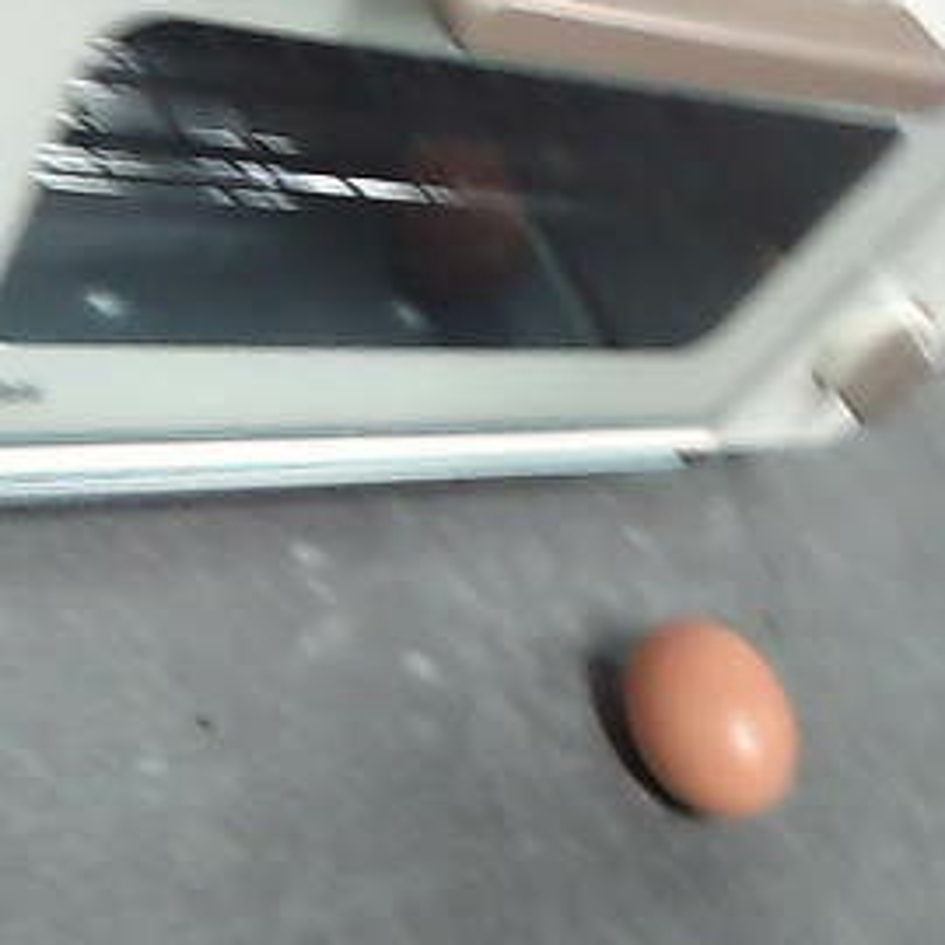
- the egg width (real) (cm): 4.8
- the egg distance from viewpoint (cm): 44.1
